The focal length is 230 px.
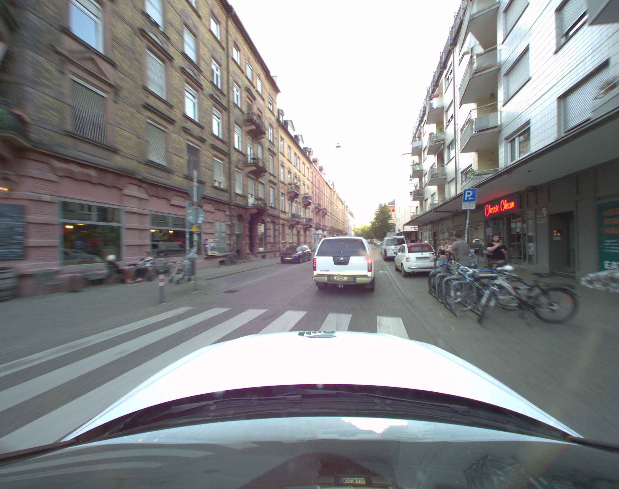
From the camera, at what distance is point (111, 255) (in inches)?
342

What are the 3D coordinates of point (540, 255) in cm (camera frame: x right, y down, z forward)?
(868, 45, 885)

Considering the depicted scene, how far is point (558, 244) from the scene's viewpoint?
27.5 ft

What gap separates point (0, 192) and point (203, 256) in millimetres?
8156

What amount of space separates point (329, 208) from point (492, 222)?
151 ft

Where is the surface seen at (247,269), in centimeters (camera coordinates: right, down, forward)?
(-395, 155, 1385)

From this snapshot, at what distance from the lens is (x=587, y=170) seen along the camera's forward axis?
6.85m

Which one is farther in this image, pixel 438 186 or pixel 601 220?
pixel 438 186

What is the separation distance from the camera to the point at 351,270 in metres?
6.55

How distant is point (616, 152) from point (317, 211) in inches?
1494

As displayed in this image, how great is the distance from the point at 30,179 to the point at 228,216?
400 inches

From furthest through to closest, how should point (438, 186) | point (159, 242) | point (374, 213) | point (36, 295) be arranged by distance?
1. point (374, 213)
2. point (438, 186)
3. point (159, 242)
4. point (36, 295)

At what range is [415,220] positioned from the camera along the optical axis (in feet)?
80.4

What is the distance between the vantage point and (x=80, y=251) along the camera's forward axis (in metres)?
10.7

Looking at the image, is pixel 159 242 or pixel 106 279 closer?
pixel 106 279

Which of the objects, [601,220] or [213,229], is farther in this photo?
[213,229]

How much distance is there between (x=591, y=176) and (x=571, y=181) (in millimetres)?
759

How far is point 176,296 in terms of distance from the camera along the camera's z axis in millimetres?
7198

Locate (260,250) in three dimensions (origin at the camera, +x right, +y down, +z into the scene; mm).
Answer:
(-4965, 683, 21740)

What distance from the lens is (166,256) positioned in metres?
11.8

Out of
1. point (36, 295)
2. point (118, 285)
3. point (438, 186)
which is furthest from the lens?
point (438, 186)

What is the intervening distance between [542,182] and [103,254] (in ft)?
62.3

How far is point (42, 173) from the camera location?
721 cm
